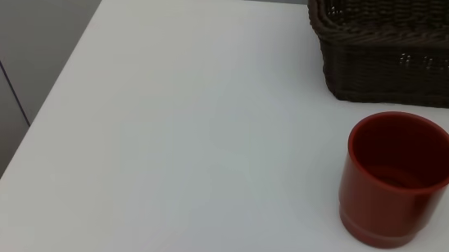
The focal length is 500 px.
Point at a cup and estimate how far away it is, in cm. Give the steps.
Location: (401, 165)
Opposite edges: (353, 236), (424, 118)
Apparent size = √((424 - 353)² + (236 - 118)²) = 138 px
Real size ≈ 10.9 cm
Distance = focal length × real size / apparent size = 500 × 10.9 / 138 = 39.5 cm
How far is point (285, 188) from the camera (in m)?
0.447
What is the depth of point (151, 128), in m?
0.488
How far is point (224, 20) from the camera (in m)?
0.603
